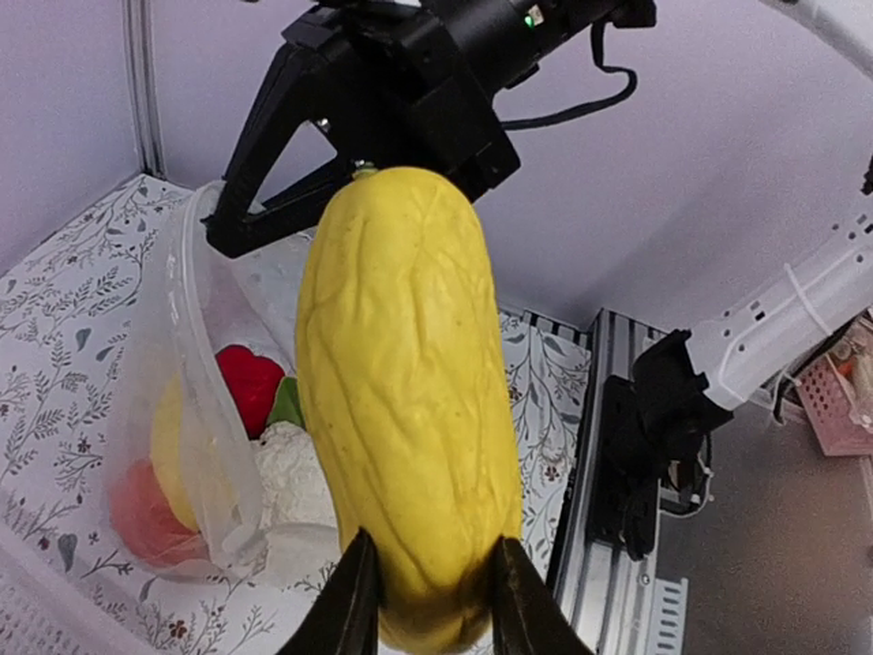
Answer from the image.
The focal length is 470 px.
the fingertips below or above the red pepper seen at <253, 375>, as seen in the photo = Below.
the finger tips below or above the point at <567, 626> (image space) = Above.
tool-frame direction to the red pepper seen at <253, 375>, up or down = Down.
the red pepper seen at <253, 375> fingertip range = 10.6 inches.
